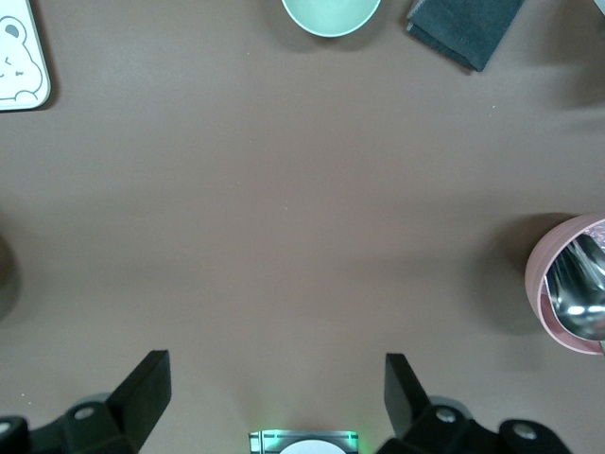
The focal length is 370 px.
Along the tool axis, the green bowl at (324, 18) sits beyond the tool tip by 32.2 centimeters.
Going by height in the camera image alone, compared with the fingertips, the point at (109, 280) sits higher.
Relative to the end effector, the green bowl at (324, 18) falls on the right.
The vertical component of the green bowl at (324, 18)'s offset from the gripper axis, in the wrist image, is 28.5 centimeters up.
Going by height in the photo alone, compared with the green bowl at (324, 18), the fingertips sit lower.
